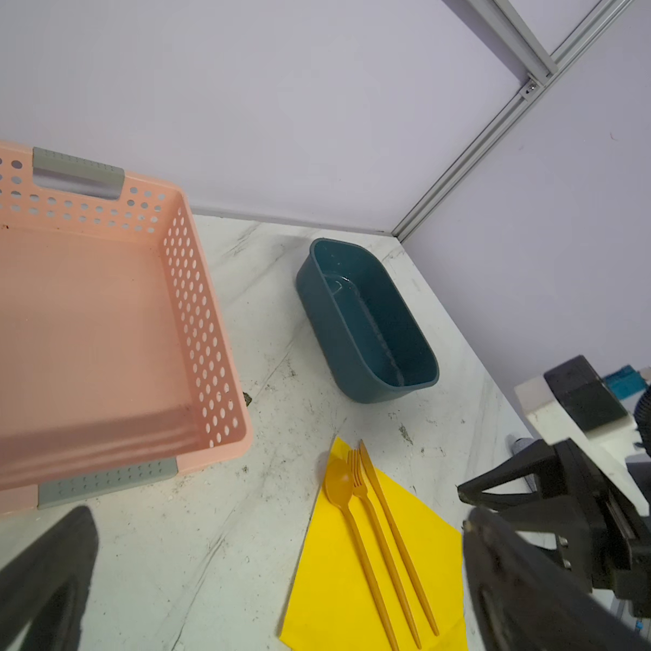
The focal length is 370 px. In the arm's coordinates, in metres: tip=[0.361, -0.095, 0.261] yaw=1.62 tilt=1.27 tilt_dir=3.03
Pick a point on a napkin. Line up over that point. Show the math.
Napkin: pixel (335, 585)
Where the gripper would land: (108, 634)
Offset right in the image ≈ 0.191 m
Offset up in the image ≈ 0.041 m
Image right, in the arm's axes = (cos(yaw), sin(yaw)) = (cos(1.62), sin(1.62)) = (-0.049, 0.999)
Image up, in the arm's axes = (-sin(yaw), cos(yaw)) = (-0.999, -0.049)
Move = offset right × image right + offset up × image up = 0.191 × (-0.049, 0.999) + 0.041 × (-0.999, -0.049) = (-0.050, 0.189) m
Goal = tip + move = (0.361, -0.095) + (-0.050, 0.189) = (0.311, 0.094) m
Distance to move = √((-0.050)² + 0.189²) = 0.196 m
Lined up already (within 0.02 m)? 0.196 ≥ 0.02, so no
